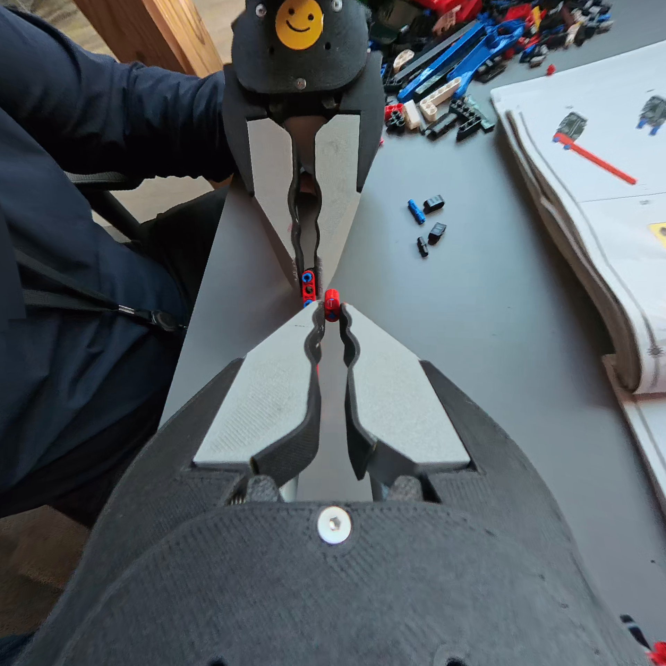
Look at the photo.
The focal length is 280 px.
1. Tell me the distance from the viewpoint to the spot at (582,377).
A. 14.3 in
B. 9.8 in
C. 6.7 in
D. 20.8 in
C
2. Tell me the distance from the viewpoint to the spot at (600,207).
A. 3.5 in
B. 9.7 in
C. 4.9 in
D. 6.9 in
D
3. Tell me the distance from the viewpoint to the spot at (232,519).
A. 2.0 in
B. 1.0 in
A
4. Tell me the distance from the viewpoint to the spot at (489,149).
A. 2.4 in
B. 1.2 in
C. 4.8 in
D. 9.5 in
D
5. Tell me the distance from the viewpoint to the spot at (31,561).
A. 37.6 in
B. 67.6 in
A
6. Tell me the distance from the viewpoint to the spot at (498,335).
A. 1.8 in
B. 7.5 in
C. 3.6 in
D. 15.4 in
B
